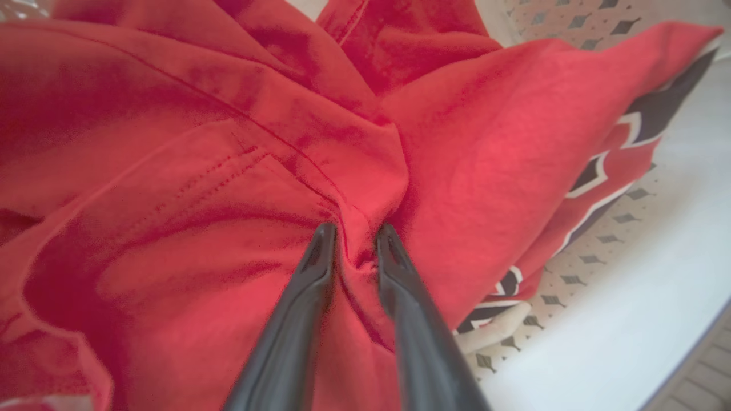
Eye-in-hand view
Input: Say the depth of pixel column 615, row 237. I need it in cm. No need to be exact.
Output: about 11 cm
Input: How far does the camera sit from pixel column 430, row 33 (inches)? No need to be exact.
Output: about 5 in
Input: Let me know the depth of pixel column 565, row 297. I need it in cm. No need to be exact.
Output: about 11 cm
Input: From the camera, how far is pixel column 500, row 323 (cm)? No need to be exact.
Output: about 11 cm
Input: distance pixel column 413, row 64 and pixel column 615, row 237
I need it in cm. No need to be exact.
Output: about 11 cm
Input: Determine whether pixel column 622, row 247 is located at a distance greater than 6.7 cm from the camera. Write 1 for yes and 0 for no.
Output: 1
